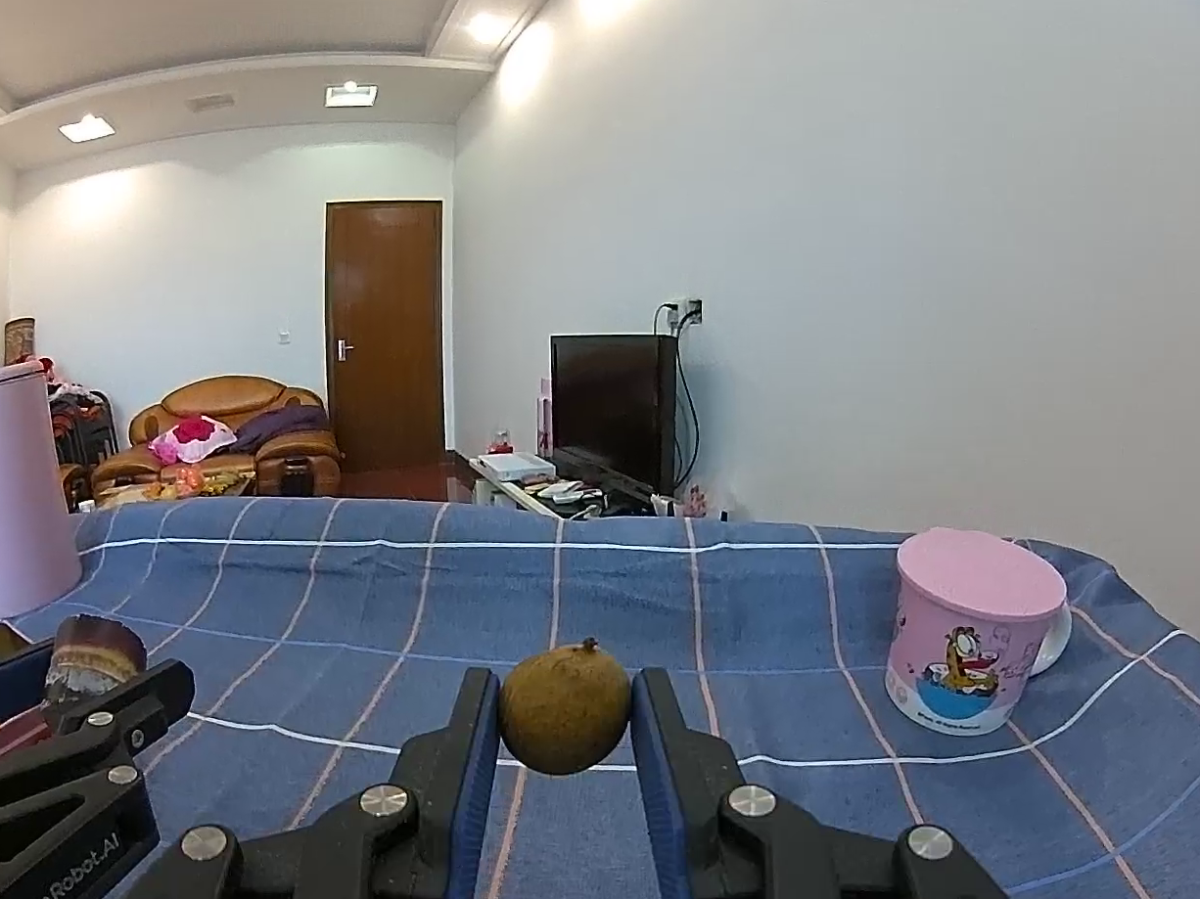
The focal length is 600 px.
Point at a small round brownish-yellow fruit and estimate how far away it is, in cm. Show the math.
Position in the image: (566, 696)
Opposite edges: (547, 651), (586, 768)
Apparent span = sqrt((586 - 547)^2 + (768 - 651)^2) = 123 px
Real span: about 2.4 cm
Distance from the camera = focal length * real span / apparent span = 600 * 2.4 / 123 = 11.7 cm
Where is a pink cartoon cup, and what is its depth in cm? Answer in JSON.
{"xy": [980, 608], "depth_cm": 23.1}
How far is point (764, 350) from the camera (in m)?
1.376
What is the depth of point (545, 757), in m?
0.109
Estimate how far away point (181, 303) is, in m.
3.407
